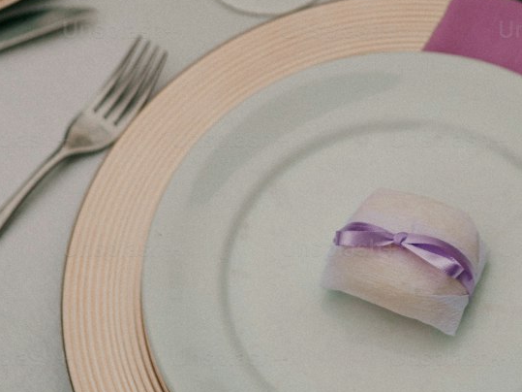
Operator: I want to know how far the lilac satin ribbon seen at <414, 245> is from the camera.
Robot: About 77.3 cm
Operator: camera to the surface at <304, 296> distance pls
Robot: About 79.9 cm
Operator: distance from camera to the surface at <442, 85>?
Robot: About 86.6 cm
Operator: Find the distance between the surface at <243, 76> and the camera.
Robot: About 89.0 cm
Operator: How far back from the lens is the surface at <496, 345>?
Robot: About 77.7 cm
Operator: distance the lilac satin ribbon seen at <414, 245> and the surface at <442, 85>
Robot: About 11.3 cm
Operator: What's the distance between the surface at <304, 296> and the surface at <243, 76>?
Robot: About 13.3 cm
